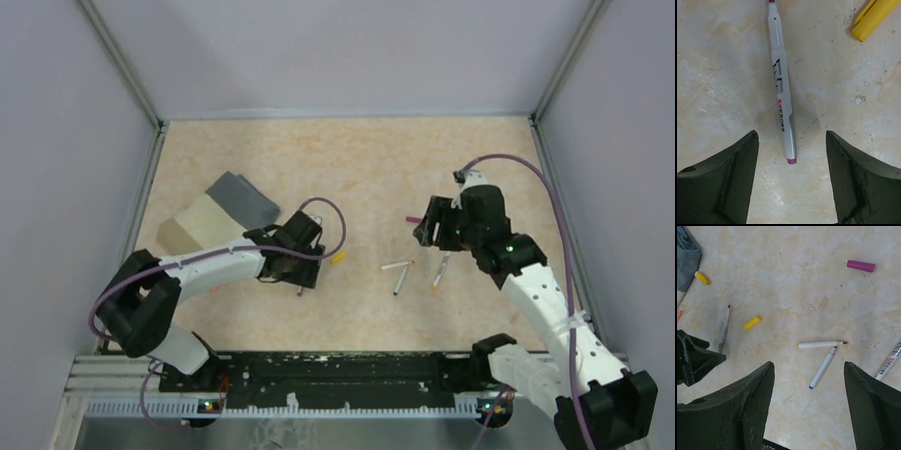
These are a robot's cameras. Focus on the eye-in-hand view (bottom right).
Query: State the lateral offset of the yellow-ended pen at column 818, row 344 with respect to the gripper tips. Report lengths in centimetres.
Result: 1.2 cm to the right or so.
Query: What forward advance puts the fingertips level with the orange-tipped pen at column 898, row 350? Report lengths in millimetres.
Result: 75 mm from the fingertips.
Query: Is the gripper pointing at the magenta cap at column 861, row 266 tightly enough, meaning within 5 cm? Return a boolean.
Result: False
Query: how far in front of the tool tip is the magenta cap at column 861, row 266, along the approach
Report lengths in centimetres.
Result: I'd say 17.6 cm.
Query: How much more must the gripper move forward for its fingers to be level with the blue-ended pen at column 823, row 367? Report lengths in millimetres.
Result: About 81 mm.
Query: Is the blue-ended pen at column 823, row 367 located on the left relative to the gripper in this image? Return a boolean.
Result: False
